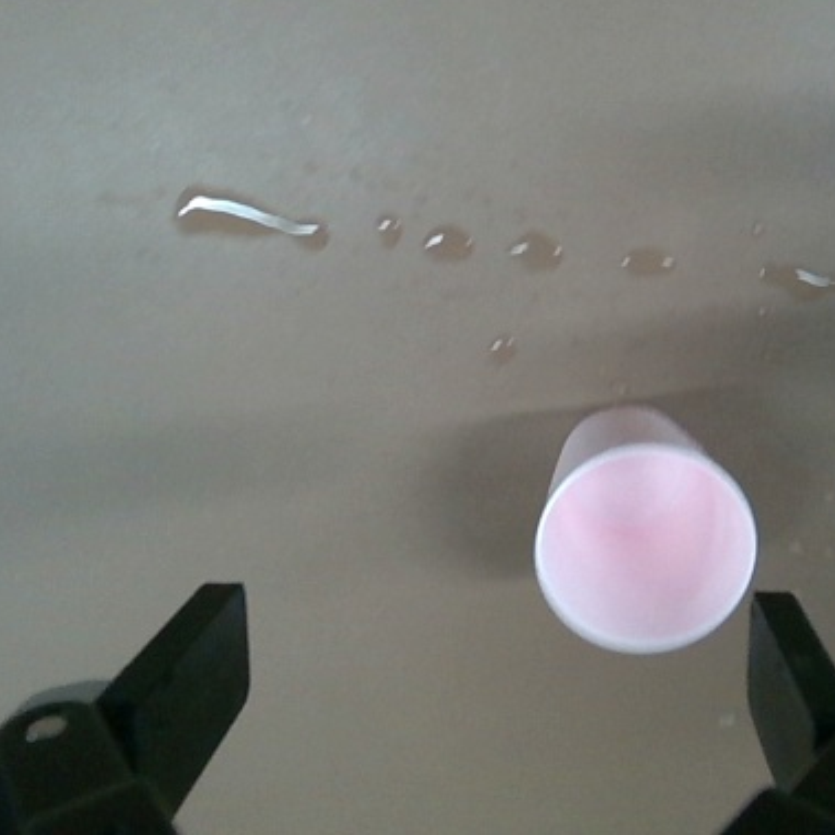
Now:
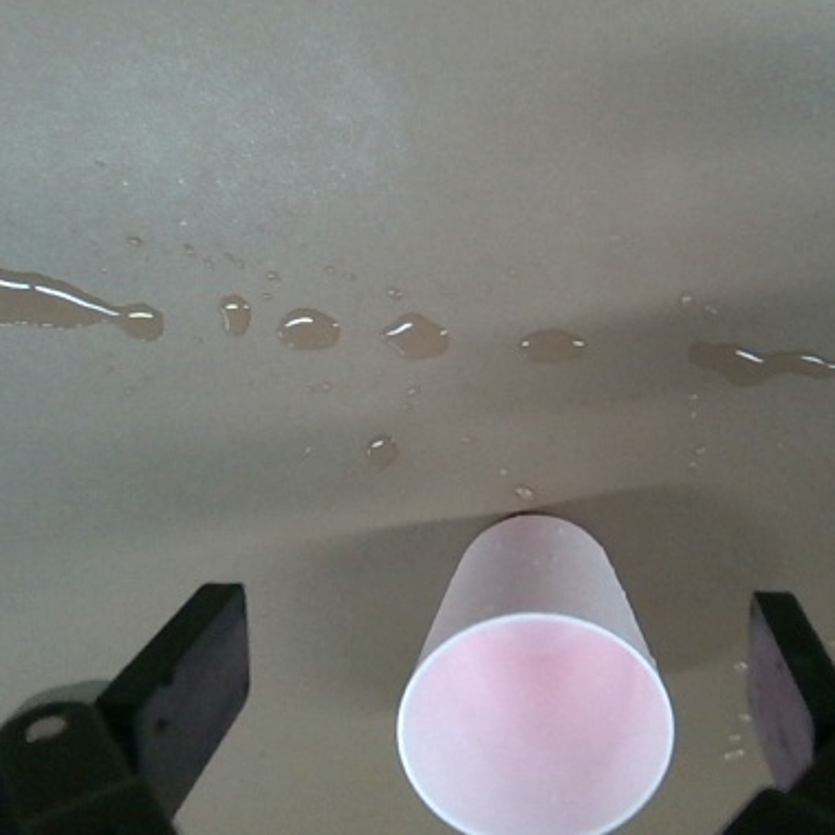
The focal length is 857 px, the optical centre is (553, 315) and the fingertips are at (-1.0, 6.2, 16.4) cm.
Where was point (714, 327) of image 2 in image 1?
[781, 252]
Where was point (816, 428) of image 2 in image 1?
out of view
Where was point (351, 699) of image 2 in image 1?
[468, 567]
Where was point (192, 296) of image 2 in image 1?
[354, 214]
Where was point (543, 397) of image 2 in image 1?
[638, 306]
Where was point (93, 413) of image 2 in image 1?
[265, 311]
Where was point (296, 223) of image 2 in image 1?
[442, 156]
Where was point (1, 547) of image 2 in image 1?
[179, 425]
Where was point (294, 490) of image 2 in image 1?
[426, 382]
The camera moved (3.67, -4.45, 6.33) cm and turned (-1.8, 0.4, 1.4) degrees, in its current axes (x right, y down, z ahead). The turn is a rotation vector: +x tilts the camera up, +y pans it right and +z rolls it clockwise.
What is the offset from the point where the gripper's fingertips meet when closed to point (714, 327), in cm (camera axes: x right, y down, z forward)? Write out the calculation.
Same point in image 1: (781, 252)
Lens distortion: small
Without the rotation = (781, 252) rotated by (1.8, -0.4, -1.4) degrees = (773, 220)
Shift in y = 220 - 327 = -107 px
Pixels from centre = 220 - 315 = -95 px
Depth = (focal length * move down - pixels from centre * move ahead) / shift = (857 * (-4.45) - (-95) * 6.33) / (-107) = (-3813.65 - (-601.35)) / (-107) = -3212.3 / (-107) = 30.0 cm
Right of the camera = (x - centre x) * depth / focal length = (714 - 553) * 30.0 / 857 = 5.6 cm
Down from the camera = (y - centre y) * depth / focal length = (327 - 315) * 30.0 / 857 = 0.4 cm
Offset = (right, down, depth) - fingertips = (5.6, 0.4, 30.0) - (-1.0, 6.2, 16.4) = (6.6, -5.8, 13.6) cm
Would closing now pinch that exact spot? no
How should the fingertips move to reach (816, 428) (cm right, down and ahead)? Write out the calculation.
Same point in image 1: out of view, so can't triangulate
Depth ~ 30.7 cm
Right of the camera = (x - centre x) * depth / focal length = (816 - 553) * 30.7 / 857 = 9.4 cm
Down from the camera = (y - centre y) * depth / focal length = (428 - 315) * 30.7 / 857 = 4.0 cm
Offset = (right, down, depth) - fingertips = (9.4, 4.0, 30.7) - (-1.0, 6.2, 16.4) = (10.4, -2.2, 14.3) cm
Would closing now pinch that exact spot? no
